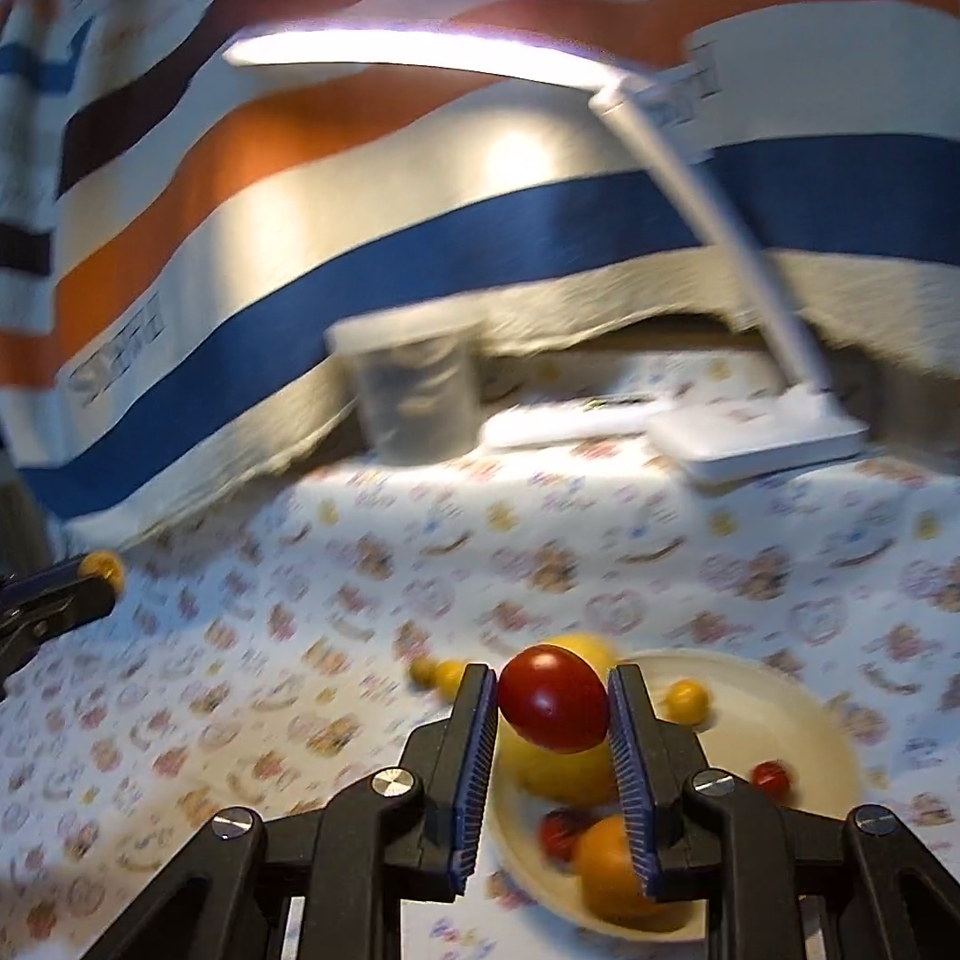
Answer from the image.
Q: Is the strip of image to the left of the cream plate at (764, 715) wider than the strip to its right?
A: Yes.
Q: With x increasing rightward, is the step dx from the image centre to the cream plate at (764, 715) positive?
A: Yes.
